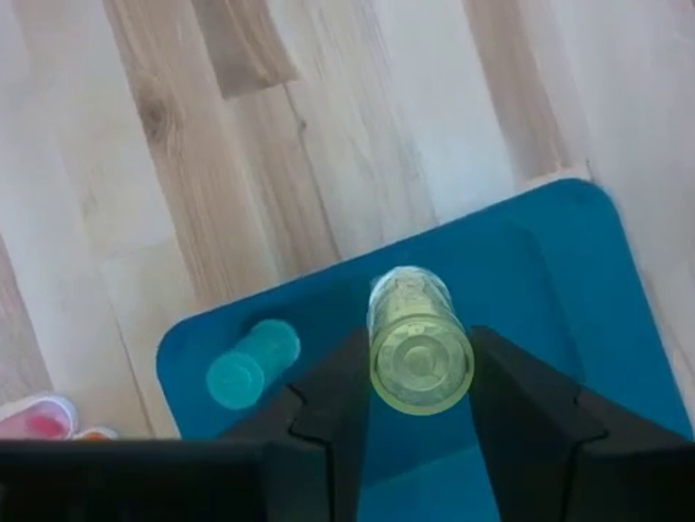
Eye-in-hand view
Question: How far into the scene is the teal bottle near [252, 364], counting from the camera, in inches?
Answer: 7.2 in

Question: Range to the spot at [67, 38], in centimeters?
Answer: 24.9 cm

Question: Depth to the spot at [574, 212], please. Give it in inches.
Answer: 7.6 in

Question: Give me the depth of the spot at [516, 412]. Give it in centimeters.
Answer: 7.5 cm

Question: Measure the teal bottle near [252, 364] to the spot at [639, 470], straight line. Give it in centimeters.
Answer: 15.4 cm

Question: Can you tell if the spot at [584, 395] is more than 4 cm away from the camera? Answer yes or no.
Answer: yes

